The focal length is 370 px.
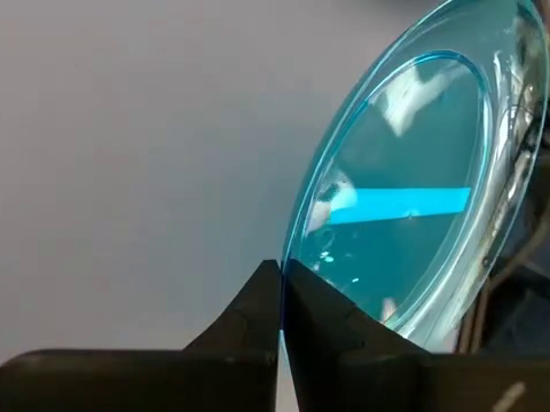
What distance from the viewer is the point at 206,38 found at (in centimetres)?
14.7

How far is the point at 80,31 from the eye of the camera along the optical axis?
4.71 inches

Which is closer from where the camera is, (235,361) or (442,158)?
(235,361)

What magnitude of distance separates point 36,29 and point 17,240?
0.07 m

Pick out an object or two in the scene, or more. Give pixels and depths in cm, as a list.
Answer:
- small translucent blue plate (411, 196): 14.3 cm

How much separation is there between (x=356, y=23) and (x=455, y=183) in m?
0.10

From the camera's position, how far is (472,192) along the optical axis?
0.16 meters

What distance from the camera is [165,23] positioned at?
0.450 ft

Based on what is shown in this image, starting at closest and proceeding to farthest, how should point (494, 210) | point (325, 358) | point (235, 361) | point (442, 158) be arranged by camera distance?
point (235, 361) → point (325, 358) → point (442, 158) → point (494, 210)

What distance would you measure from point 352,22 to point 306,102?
5.7 centimetres

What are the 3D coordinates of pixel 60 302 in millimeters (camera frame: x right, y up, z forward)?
(-69, -31, 113)

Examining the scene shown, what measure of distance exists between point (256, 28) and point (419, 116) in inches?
3.09

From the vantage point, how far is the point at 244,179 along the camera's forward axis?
0.511 feet

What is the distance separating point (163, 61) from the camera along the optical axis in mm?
136

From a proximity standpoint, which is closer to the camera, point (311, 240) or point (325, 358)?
point (325, 358)

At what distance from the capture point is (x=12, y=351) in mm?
106

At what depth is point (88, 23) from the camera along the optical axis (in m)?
0.12

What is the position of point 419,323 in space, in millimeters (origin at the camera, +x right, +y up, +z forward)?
(58, -47, 153)
